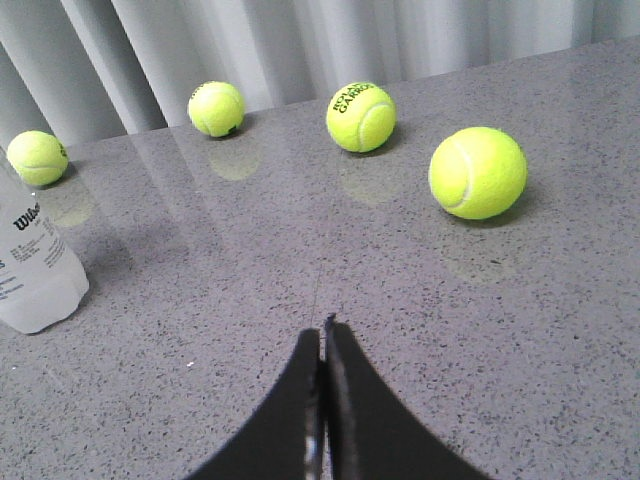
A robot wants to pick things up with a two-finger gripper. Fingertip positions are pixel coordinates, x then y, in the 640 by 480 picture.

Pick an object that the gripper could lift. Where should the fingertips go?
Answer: [[418, 190], [542, 165]]

